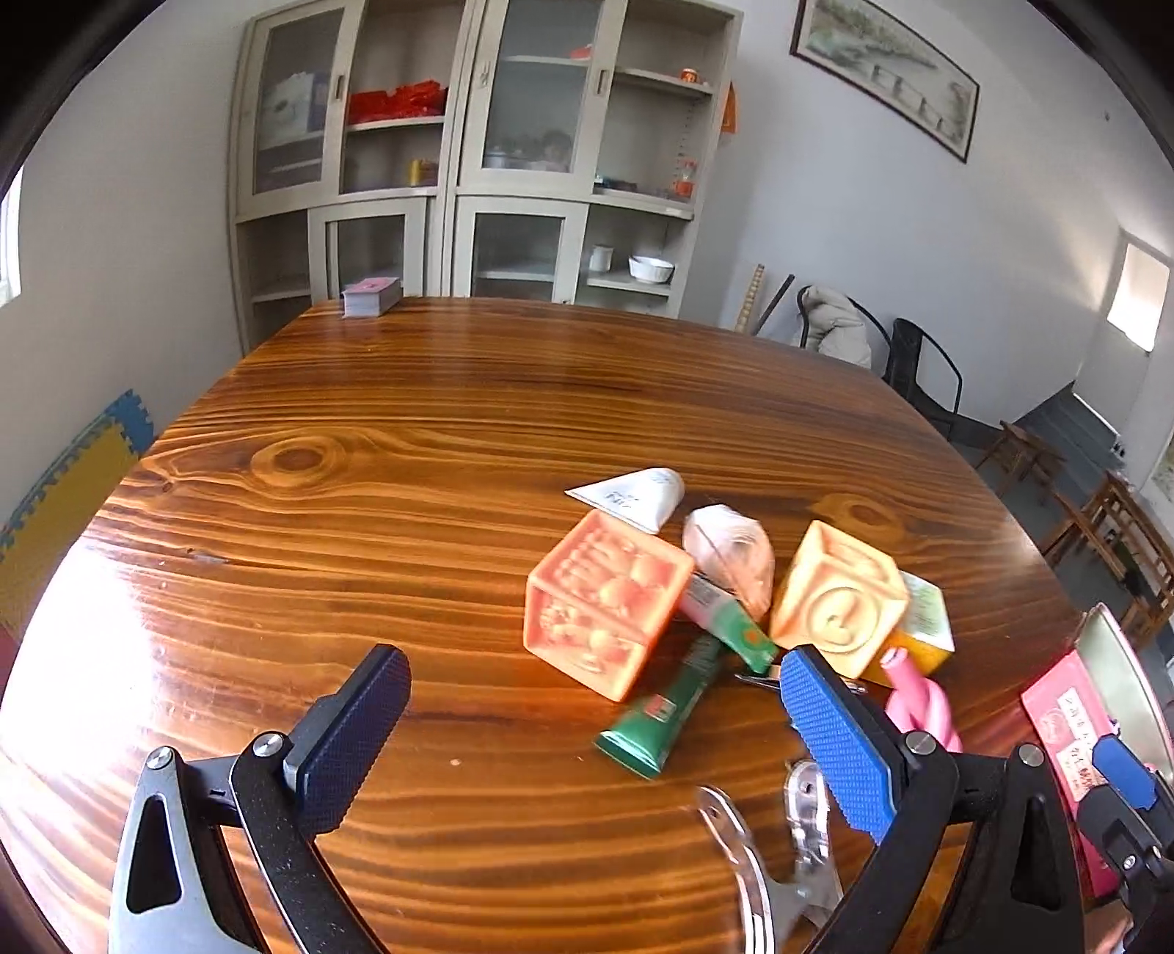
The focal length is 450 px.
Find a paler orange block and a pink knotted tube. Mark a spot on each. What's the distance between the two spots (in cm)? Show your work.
Paler orange block: pixel (601, 597), depth ≈ 17.0 cm
Pink knotted tube: pixel (919, 704), depth ≈ 17.7 cm
Offset across the image ≈ 18.0 cm
Depth offset = 17.7 - 17.0 = 0.7 cm
Straight-line distance = √(offset across the image² + depth offset²) = √(18.0² + 0.7²) = 18.0 cm
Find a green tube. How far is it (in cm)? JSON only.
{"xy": [642, 740], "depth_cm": 16.6}
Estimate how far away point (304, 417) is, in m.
0.318
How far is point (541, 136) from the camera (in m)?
1.064
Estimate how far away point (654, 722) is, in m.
0.172
